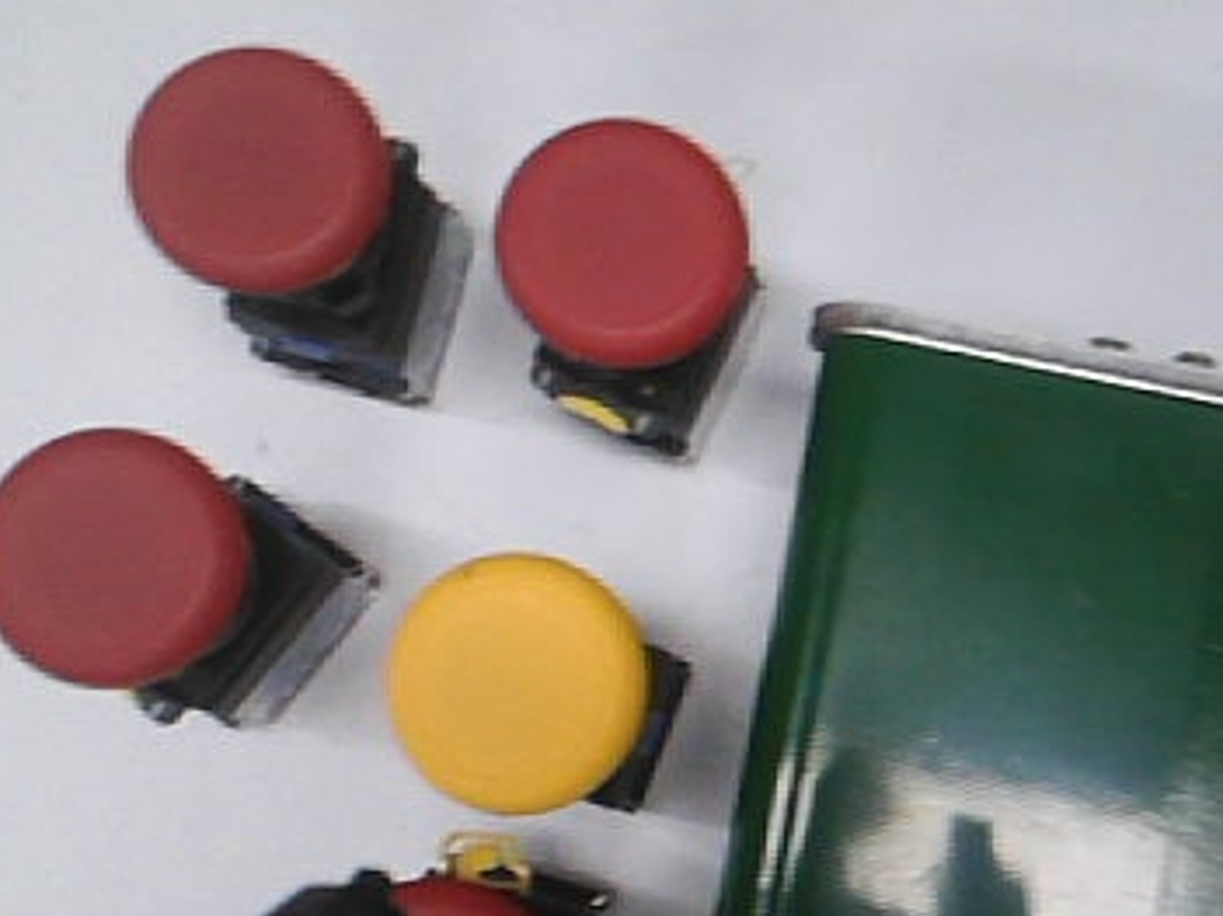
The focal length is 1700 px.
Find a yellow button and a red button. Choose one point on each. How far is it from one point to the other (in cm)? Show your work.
Yellow button: pixel (517, 666), depth ~ 24.7 cm
Red button: pixel (252, 154), depth ~ 25.7 cm
Difference in the image plane ~ 8.6 cm
Depth difference = 25.7 - 24.7 = 1.0 cm
Straight-line distance = sqrt(difference in the image plane**2 + depth difference**2) = sqrt(8.6**2 + 1.0**2) = 8.7 cm
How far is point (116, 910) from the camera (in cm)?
31.6
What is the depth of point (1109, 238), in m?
0.337
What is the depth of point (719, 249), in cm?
25.7
